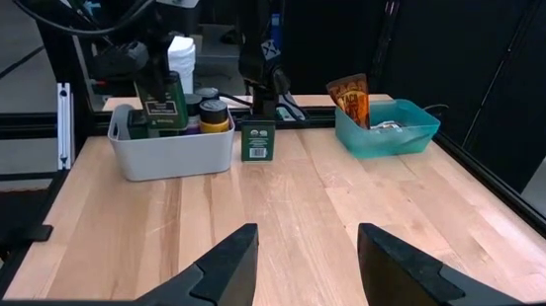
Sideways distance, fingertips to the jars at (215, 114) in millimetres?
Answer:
About 109 mm to the left.
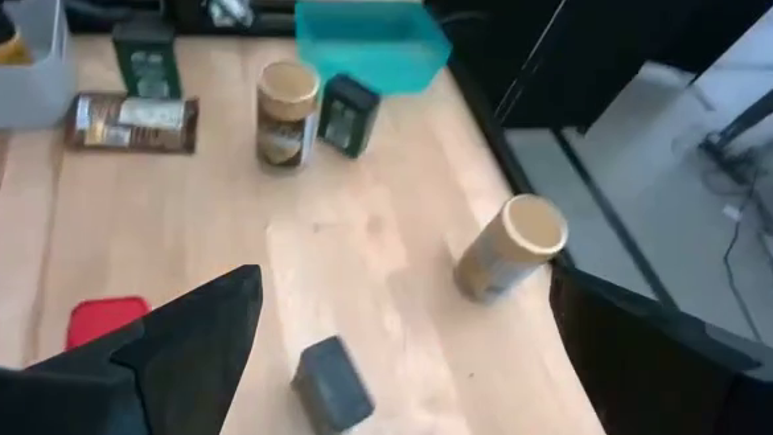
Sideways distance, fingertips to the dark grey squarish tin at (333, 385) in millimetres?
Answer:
About 33 mm to the left.
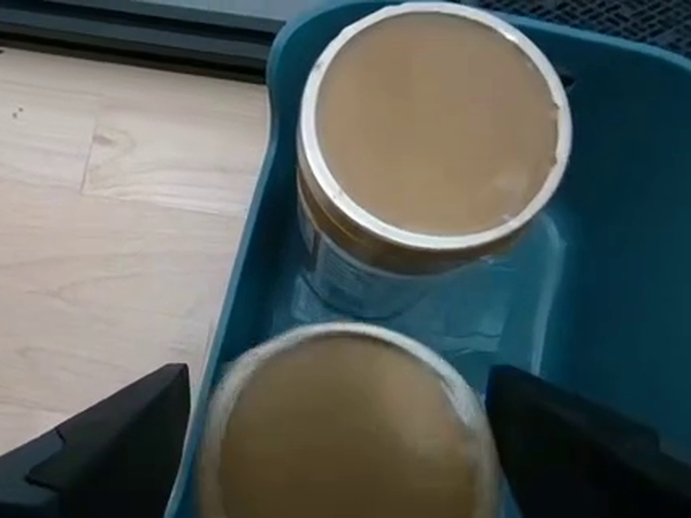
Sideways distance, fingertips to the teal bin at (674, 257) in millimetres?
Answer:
About 115 mm to the right.
